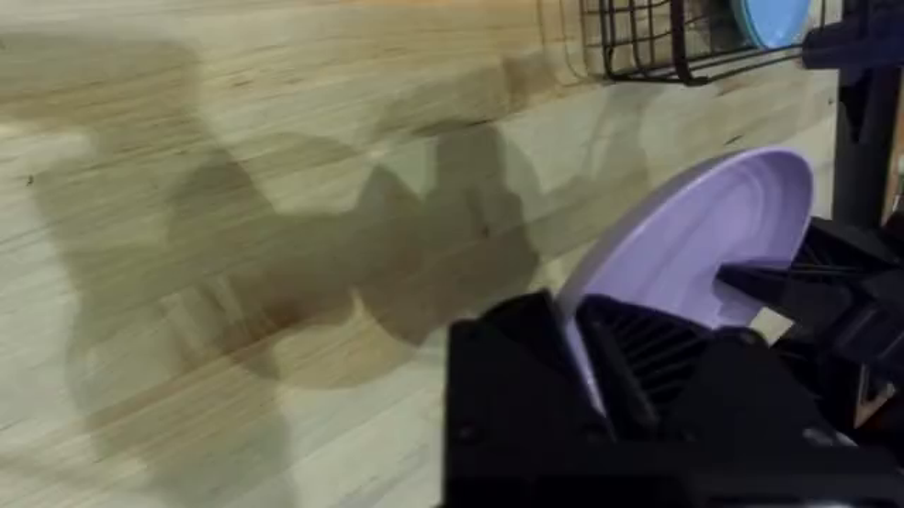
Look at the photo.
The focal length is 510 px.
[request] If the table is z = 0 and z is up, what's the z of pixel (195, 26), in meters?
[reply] approx. 0.000 metres
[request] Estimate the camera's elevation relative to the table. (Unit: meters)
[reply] approx. 0.312 metres
